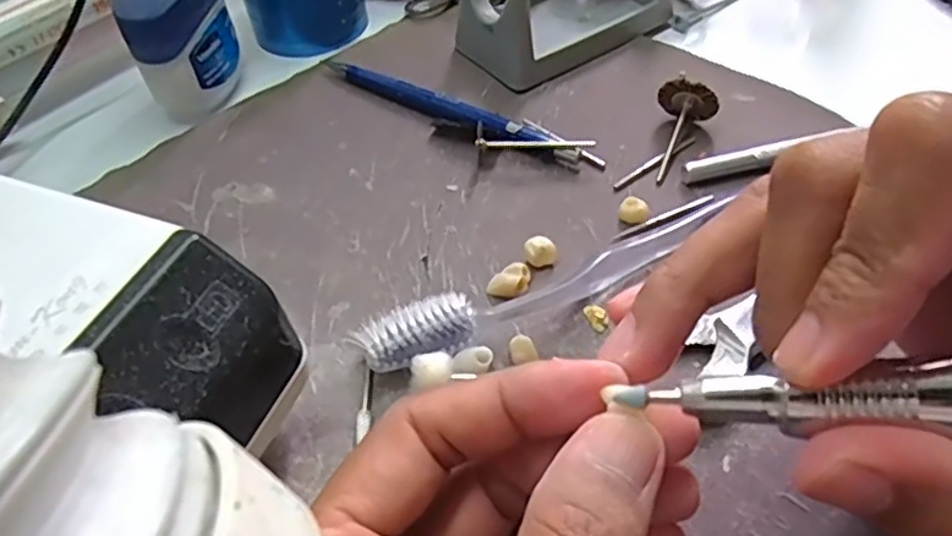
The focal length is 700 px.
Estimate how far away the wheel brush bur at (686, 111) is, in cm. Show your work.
Edges: (719, 101), (655, 182)
Actual size parallel to the image plane ≈ 4.0 cm
Size in the image = √((719 - 655)² + (182 - 101)²) = 103 px
Depth = focal length × actual size / size in the image = 700 × 4.0 / 103 = 27.2 cm
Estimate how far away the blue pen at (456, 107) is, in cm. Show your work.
Edges: (332, 69), (579, 157)
Actual size parallel to the image plane ≈ 11.3 cm
Size in the image = √((579 - 332)² + (157 - 69)²) = 262 px
Depth = focal length × actual size / size in the image = 700 × 11.3 / 262 = 30.2 cm
